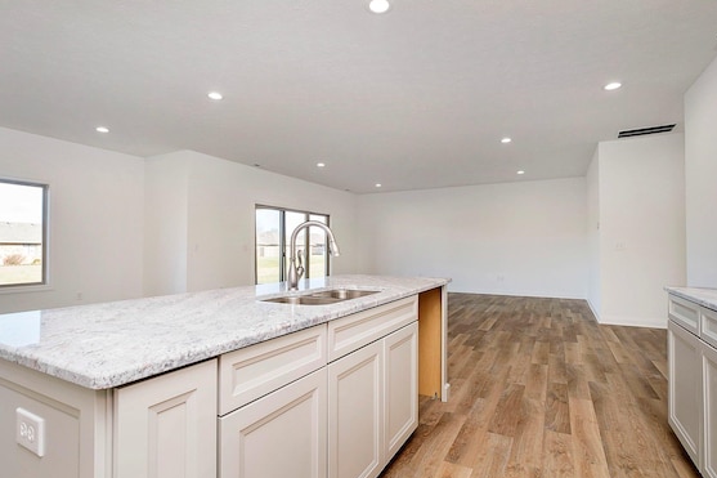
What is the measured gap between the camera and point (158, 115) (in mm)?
3991

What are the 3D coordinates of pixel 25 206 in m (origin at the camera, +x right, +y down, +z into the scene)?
(-4.34, -0.41, 4.74)

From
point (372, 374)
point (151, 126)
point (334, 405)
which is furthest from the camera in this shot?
point (151, 126)

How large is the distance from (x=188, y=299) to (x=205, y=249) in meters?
4.38

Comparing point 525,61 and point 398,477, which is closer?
point 398,477

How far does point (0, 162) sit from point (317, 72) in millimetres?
4323

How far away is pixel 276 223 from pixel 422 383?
5.35 metres

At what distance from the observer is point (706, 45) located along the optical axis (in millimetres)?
2438

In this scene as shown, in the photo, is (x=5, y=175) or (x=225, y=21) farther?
(x=5, y=175)

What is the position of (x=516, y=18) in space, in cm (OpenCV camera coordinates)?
(100, -139, 220)

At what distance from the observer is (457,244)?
851 centimetres

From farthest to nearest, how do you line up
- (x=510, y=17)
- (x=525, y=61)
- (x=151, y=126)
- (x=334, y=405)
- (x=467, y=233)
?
(x=467, y=233)
(x=151, y=126)
(x=525, y=61)
(x=510, y=17)
(x=334, y=405)

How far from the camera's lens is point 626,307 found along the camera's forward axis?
4.62 metres

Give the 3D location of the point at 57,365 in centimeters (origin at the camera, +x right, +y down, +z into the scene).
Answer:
(-61, 26, 72)

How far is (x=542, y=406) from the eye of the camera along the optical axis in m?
2.40

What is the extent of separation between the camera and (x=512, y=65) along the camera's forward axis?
9.03 feet

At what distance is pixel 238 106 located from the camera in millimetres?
3703

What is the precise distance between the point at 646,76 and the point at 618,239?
2474 mm

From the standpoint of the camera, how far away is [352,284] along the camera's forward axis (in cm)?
234

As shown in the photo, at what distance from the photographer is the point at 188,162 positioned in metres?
5.44

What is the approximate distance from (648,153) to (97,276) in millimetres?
7932

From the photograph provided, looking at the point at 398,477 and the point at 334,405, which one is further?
the point at 398,477

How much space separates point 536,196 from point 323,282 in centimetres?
676
